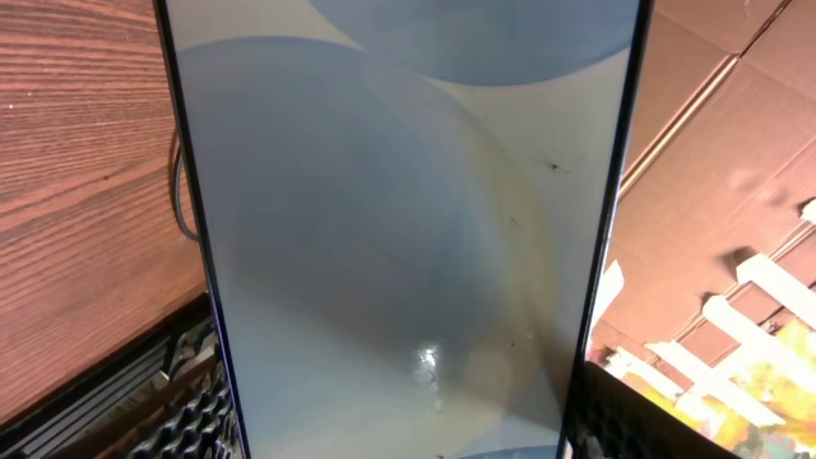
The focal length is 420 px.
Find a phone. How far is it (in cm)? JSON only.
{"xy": [403, 126], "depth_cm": 6.8}
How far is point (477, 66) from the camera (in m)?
0.065
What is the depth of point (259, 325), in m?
0.081
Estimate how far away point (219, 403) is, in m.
0.081
